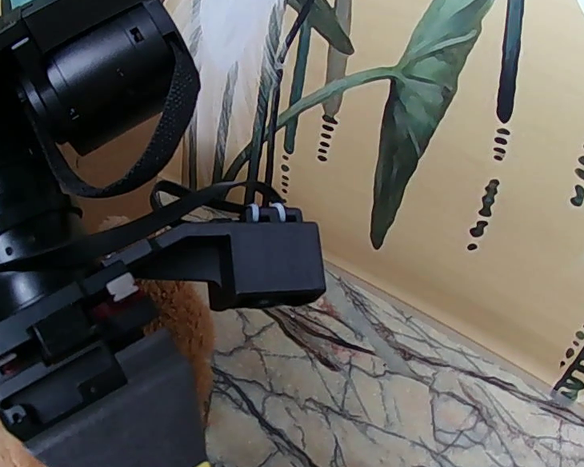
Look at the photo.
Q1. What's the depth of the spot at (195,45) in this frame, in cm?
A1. 64.1 centimeters.

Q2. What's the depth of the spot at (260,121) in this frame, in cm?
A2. 63.1 centimeters.

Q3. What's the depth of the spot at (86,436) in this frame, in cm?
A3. 14.4 centimeters.

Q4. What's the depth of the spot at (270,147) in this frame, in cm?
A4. 63.5 centimeters.

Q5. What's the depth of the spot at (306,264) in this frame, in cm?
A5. 22.5 centimeters.

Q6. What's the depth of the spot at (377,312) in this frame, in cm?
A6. 55.6 centimeters.

